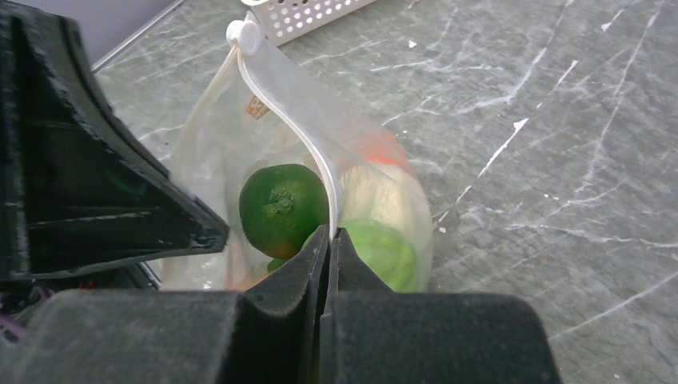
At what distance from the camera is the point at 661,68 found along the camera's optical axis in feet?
1.385

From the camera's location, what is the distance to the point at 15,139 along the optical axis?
0.119 meters

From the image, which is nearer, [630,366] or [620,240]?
[630,366]

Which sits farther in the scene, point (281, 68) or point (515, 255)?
point (515, 255)

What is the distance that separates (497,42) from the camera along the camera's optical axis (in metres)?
0.458

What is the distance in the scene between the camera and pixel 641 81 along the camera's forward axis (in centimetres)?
41.9

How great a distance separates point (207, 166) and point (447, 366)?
0.173 m

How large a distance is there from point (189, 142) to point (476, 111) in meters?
0.356

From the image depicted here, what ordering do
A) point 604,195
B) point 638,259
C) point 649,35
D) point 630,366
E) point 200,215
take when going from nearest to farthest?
point 200,215
point 630,366
point 638,259
point 604,195
point 649,35

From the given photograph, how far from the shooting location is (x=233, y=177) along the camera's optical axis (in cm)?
18.9

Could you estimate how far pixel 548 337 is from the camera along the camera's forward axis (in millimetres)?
332

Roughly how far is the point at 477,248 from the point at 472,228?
2.2cm

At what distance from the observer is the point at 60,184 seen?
13.9cm

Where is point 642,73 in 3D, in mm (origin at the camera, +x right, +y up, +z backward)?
(366, 144, -423)

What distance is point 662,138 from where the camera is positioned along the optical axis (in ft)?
1.285

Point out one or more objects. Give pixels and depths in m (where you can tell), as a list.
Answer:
- zipper (309, 142)
- round green fruit (281, 206): 0.178 m

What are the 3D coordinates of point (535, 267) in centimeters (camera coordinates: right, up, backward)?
(19.6, -8.0, -35.6)

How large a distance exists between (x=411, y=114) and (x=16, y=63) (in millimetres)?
376
